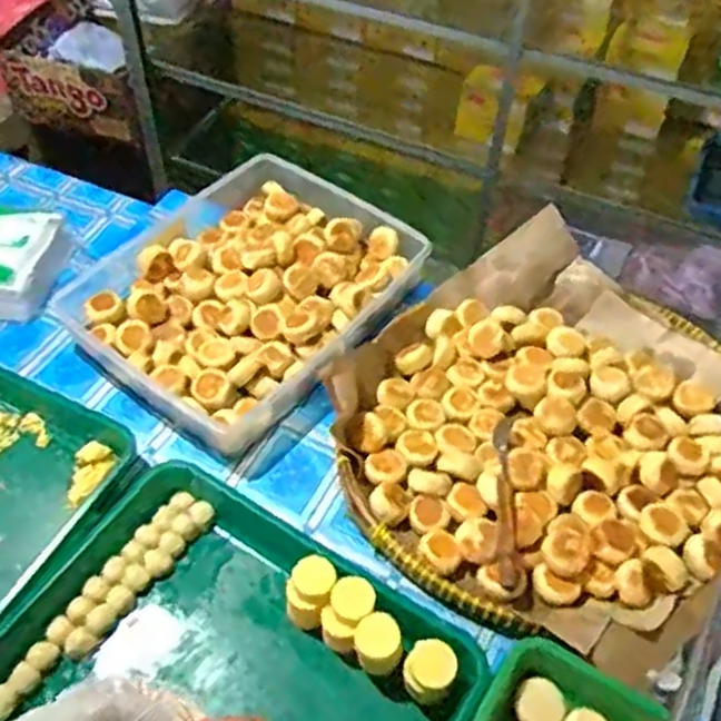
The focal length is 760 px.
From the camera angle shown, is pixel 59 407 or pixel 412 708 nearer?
pixel 412 708

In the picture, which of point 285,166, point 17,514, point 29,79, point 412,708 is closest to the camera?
point 412,708

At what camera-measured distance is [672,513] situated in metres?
0.691

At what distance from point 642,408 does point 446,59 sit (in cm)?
93.8

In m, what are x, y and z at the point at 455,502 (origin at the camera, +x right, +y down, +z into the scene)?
(0.090, 0.135, 0.717)

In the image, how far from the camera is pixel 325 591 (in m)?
0.631

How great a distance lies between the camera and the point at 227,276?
872 millimetres

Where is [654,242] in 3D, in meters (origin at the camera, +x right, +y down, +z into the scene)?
(0.610, -0.246, 1.567)

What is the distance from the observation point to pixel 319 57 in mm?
1555

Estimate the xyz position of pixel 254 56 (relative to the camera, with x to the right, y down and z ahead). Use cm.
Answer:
(-22.2, -63.4, 157.6)

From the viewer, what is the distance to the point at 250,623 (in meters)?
0.660

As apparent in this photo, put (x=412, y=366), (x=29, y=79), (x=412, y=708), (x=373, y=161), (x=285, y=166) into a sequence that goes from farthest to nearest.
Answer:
(x=373, y=161), (x=29, y=79), (x=285, y=166), (x=412, y=366), (x=412, y=708)

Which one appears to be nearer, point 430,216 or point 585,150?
point 585,150

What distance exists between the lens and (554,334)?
2.728ft

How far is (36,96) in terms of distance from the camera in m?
1.456

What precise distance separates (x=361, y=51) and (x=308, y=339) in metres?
0.932

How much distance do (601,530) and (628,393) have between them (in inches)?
6.82

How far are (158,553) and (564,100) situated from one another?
3.194 feet

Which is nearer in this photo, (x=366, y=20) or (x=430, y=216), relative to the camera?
(x=366, y=20)

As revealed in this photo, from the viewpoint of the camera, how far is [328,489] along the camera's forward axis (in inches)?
29.28

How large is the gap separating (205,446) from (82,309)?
0.214m

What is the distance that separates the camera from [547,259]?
34.92 inches

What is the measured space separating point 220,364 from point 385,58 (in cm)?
98.3
